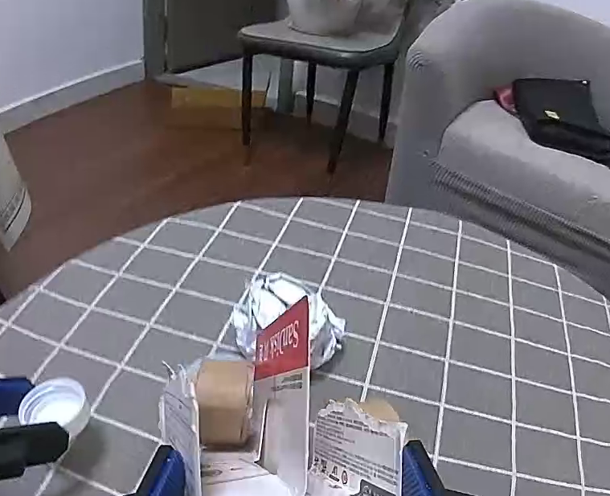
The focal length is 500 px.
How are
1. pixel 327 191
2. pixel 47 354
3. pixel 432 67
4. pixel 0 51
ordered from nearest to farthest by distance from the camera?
pixel 47 354, pixel 432 67, pixel 327 191, pixel 0 51

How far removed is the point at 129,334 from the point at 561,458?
0.240 m

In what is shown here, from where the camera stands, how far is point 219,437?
0.146 meters

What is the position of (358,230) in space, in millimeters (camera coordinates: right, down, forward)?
(39, -13, 355)

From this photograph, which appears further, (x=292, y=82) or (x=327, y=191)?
(x=292, y=82)

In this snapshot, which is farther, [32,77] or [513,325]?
[32,77]

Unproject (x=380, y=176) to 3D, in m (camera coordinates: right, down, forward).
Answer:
(0.241, -0.233, 1.567)

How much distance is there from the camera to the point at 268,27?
1418mm

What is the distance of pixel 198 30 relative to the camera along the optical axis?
2.418m

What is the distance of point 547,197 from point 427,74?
34.6 cm

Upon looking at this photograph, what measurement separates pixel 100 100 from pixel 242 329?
2.191m

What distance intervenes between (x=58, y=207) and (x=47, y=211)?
0.036 metres

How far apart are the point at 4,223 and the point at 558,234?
1.029m

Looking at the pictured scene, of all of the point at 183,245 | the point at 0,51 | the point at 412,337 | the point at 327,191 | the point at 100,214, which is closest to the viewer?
the point at 412,337

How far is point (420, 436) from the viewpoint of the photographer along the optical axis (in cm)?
21.9

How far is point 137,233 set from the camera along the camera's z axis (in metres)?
0.329

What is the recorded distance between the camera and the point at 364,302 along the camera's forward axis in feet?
0.963

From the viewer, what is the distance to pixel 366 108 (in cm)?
176.3

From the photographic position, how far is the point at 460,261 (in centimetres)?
33.8

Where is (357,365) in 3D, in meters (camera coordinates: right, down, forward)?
(0.028, 0.061, 0.253)

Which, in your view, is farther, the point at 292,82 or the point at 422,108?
the point at 292,82

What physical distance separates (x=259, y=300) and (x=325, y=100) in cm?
171.8

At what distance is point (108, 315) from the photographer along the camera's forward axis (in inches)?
10.40
